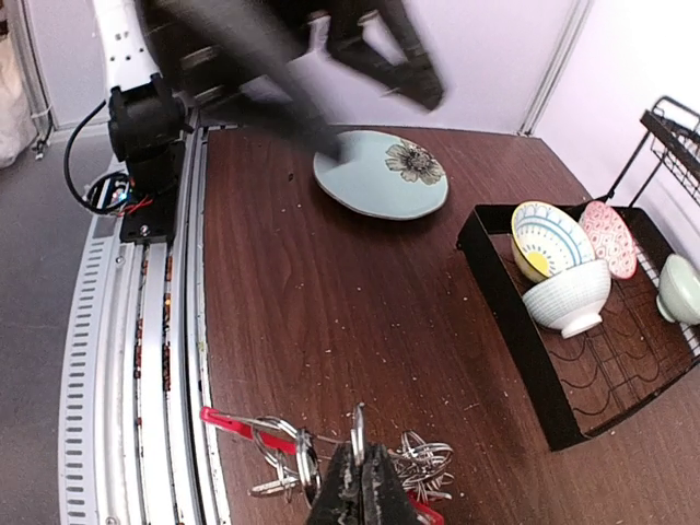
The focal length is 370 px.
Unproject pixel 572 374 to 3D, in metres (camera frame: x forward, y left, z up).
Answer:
(0.349, -0.241, -0.128)

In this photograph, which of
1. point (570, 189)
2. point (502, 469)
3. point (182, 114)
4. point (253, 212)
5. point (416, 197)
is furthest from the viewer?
point (570, 189)

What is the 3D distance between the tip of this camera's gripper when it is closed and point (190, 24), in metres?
0.143

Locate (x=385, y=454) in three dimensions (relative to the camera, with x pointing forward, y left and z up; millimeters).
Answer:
(82, -7, -48)

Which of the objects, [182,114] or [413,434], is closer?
[413,434]

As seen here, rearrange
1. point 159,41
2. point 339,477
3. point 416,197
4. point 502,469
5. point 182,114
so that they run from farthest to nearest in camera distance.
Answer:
1. point 416,197
2. point 182,114
3. point 502,469
4. point 159,41
5. point 339,477

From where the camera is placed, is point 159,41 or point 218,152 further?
point 218,152

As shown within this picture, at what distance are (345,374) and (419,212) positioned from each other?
0.774 feet

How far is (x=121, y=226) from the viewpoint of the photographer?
1.257ft

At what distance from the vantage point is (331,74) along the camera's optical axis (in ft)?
1.963

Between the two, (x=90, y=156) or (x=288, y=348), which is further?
(x=90, y=156)

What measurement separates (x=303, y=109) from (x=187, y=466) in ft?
0.954

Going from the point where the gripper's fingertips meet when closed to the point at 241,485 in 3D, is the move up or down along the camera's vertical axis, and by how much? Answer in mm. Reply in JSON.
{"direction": "down", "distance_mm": 131}

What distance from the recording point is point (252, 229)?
431 mm

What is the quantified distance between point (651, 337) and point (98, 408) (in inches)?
26.58

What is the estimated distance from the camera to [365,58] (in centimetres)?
14.0

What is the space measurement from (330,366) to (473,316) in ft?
0.565

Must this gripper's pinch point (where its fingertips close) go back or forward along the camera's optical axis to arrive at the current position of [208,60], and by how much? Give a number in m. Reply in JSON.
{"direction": "forward", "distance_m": 0.030}

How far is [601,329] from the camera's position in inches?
15.71

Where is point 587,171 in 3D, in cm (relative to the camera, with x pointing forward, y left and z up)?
(64.6, -47.9, 18.0)

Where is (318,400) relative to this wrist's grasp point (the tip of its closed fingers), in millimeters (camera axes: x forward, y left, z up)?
(224, 34, -73)

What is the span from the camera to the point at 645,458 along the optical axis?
1.010 ft

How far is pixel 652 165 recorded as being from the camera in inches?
19.71

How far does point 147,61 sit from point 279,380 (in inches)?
13.98

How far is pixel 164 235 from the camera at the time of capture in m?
0.388

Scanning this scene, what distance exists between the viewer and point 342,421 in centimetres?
30.7

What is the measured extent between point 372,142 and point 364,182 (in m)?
0.094
